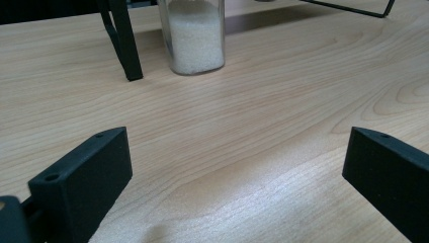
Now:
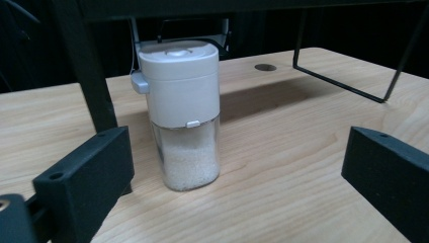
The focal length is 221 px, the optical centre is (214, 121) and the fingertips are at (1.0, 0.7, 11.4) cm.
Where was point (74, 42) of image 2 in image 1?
out of view
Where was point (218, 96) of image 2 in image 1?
out of view
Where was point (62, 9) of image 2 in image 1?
out of view
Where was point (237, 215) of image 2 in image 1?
[244, 86]
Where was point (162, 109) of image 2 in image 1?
out of view
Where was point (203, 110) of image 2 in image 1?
out of view
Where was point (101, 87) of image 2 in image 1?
out of view
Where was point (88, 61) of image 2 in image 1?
out of view
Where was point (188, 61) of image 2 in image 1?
out of view
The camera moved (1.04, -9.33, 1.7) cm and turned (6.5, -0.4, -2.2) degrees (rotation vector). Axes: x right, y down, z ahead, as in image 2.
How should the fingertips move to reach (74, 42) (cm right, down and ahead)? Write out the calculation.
Match in image 1: out of view, so can't triangulate
Depth by eye ≈ 14.0 cm
Right of the camera ≈ -9.0 cm
Down from the camera ≈ -5.1 cm
Offset = (right, down, depth) − fingertips = (-9.0, -5.1, 14.0) − (1.0, 0.7, 11.4) = (-10.0, -5.8, 2.6) cm
If I closed now, would that point be between the fingertips? no
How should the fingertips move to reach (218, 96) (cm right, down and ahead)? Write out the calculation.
Match in image 1: out of view, so can't triangulate
Depth by eye ≈ 19.6 cm
Right of the camera = (x − centre x) × depth ÷ focal length = (218 − 214) × 19.6 ÷ 221 = 0.4 cm
Down from the camera = (y − centre y) × depth ÷ focal length = (96 − 121) × 19.6 ÷ 221 = -2.2 cm
Offset = (right, down, depth) − fingertips = (0.4, -2.2, 19.6) − (1.0, 0.7, 11.4) = (-0.6, -2.9, 8.2) cm
If I closed now, would that point be between the fingertips? no
